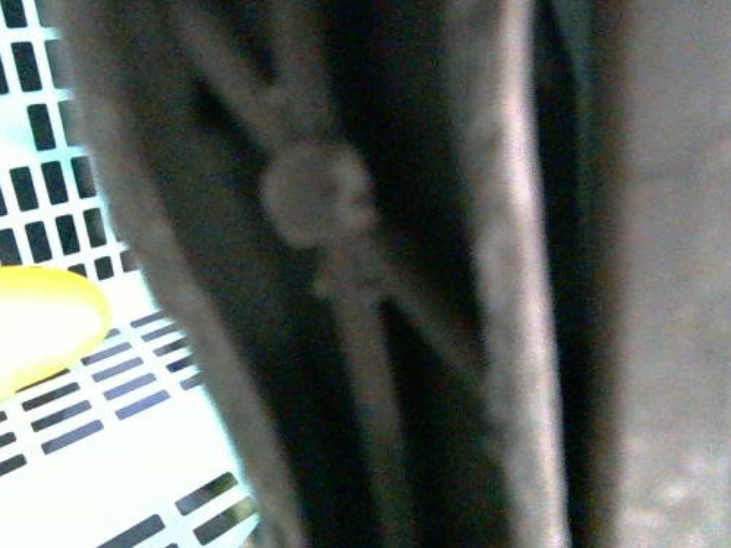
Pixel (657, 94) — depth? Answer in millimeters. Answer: 63 mm
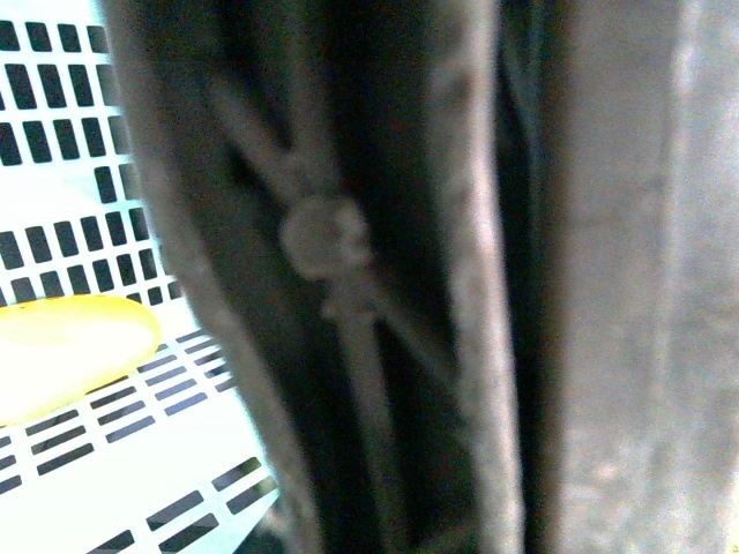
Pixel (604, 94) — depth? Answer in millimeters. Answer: 62 mm
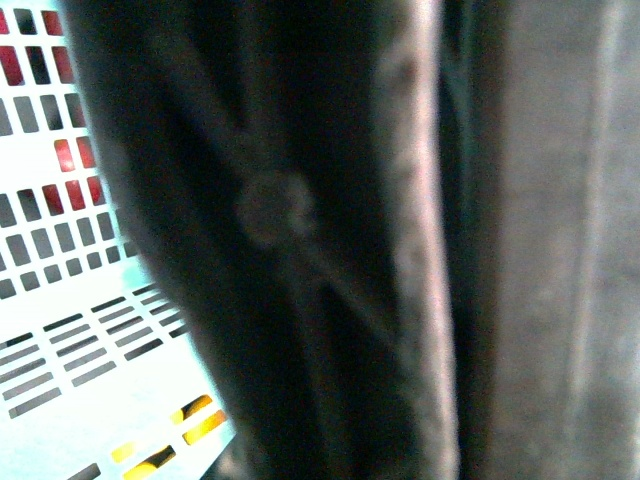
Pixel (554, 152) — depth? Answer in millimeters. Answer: 64 mm
